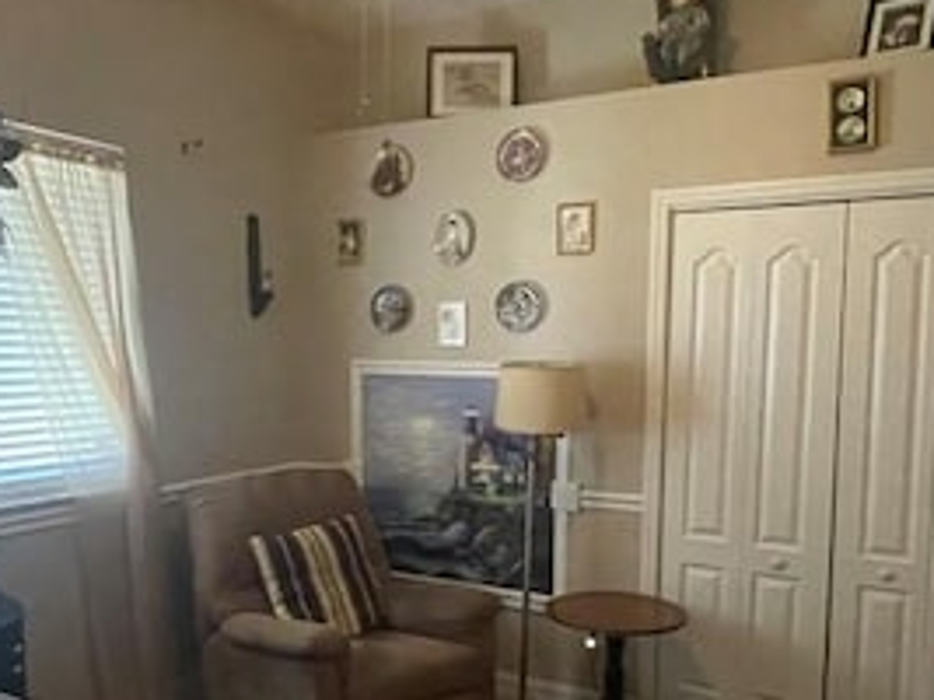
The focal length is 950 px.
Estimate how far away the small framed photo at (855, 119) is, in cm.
317.2
